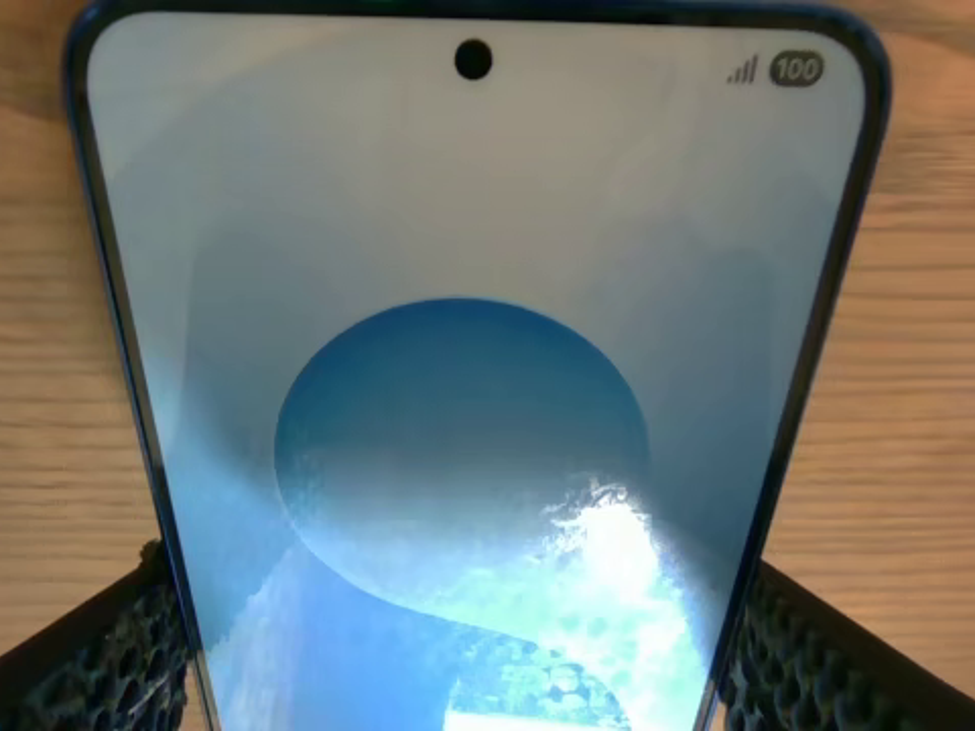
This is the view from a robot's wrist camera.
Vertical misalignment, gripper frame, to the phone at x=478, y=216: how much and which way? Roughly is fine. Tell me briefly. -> Roughly 6 centimetres up.
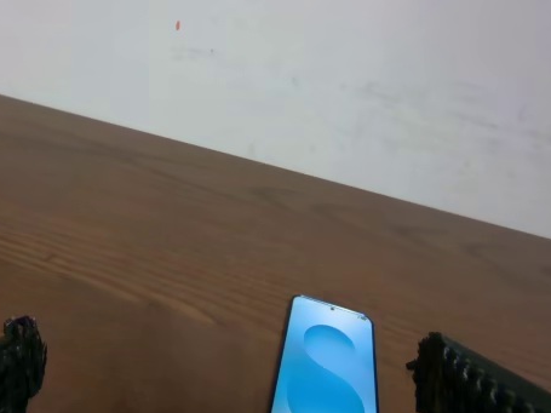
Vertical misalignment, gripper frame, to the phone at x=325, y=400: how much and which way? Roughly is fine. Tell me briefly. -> Roughly 16 centimetres down.
